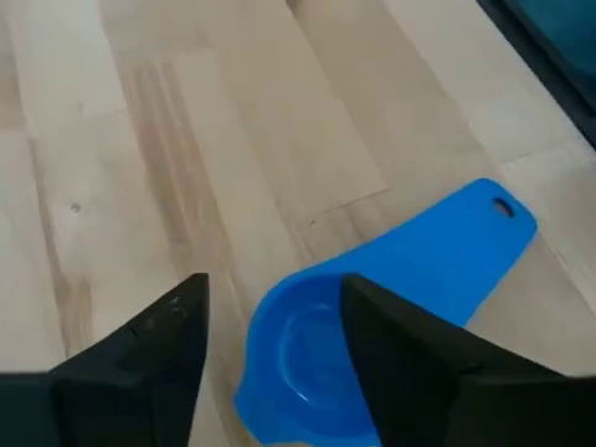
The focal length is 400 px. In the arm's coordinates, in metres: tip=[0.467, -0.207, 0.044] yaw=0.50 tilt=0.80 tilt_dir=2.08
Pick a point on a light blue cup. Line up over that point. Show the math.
Light blue cup: at (442, 258)
Going straight down, the gripper lands at: (273, 316)
Gap right in the image ≈ 0.059 m
Gap up in the image ≈ 0.019 m
Image right, in the arm's axes = (cos(yaw), sin(yaw)) = (cos(0.50), sin(0.50)) = (0.878, 0.479)
Image up, in the arm's axes = (-sin(yaw), cos(yaw)) = (-0.479, 0.878)
Move = gap right × image right + gap up × image up = 0.059 × (0.878, 0.479) + 0.019 × (-0.479, 0.878) = (0.043, 0.045) m
Target = tip + move = (0.467, -0.207) + (0.043, 0.045) = (0.510, -0.162) m
Length of the move = √(0.043² + 0.045²) = 0.062 m
Lined up already (within 0.02 m)? 0.062 ≥ 0.02, so no
